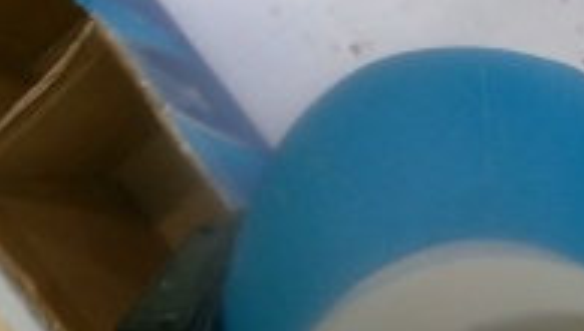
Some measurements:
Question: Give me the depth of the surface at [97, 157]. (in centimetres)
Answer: About 40.1 centimetres

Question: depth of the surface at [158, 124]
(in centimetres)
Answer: About 42.7 centimetres

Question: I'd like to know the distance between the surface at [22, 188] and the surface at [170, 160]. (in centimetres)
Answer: About 11.3 centimetres

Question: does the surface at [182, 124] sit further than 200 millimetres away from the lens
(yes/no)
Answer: Yes

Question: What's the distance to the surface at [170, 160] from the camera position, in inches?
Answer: About 17.3 inches

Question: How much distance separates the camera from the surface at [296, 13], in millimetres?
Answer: About 430 millimetres

